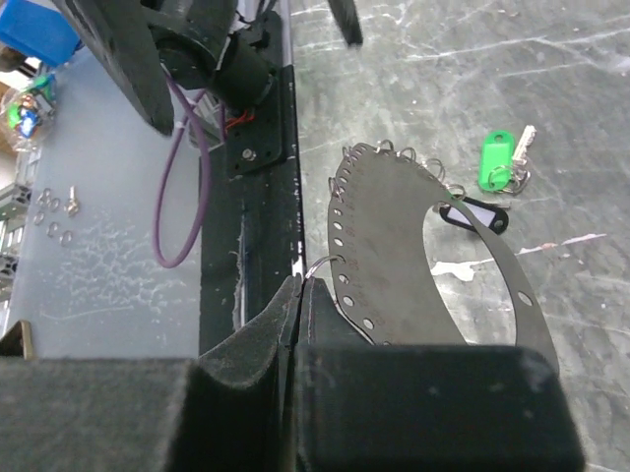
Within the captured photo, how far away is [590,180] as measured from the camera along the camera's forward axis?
0.273m

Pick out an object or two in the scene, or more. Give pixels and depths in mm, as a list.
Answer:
- dark-tagged key [479, 210]: 299 mm
- green-tagged key [493, 162]: 307 mm

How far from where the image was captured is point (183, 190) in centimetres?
48.5

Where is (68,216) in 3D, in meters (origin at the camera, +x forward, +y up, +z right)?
(0.605, 0.027, -0.348)

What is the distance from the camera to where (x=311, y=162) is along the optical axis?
1.320 ft

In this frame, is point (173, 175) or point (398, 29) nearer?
point (398, 29)

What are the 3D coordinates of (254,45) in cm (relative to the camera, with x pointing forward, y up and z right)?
(48.6, 21.7, -6.9)

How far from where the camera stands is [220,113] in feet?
1.573

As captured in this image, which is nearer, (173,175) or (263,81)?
(263,81)

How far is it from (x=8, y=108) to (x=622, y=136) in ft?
2.780

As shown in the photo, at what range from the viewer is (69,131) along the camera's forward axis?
2.247 feet

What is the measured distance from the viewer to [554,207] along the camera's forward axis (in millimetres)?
279

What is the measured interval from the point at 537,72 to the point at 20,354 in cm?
65.6

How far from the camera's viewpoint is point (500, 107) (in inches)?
12.58

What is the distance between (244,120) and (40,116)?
1.516ft

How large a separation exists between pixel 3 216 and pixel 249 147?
521 mm

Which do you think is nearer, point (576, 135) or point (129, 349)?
point (576, 135)

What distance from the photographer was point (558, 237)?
0.273 meters
